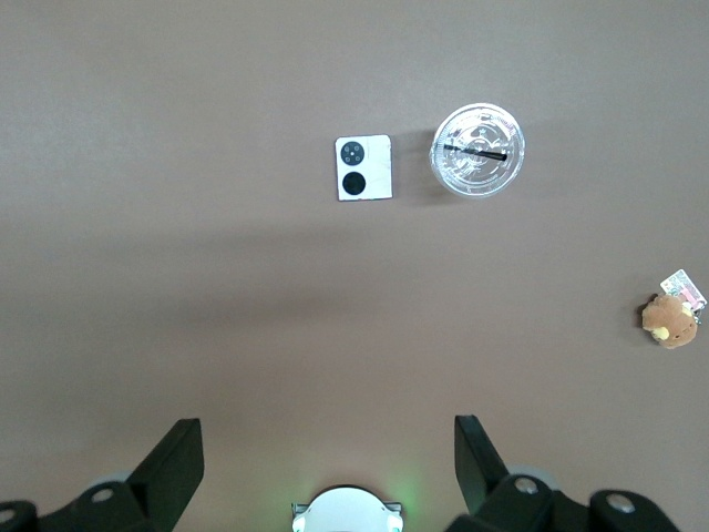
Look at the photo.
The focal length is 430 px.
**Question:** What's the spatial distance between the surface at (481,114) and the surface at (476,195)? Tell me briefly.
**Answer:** 8 centimetres

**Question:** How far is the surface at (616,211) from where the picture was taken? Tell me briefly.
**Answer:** Roughly 60 centimetres.

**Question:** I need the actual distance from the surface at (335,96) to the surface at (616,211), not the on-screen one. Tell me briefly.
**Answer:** Somewhere around 42 centimetres.

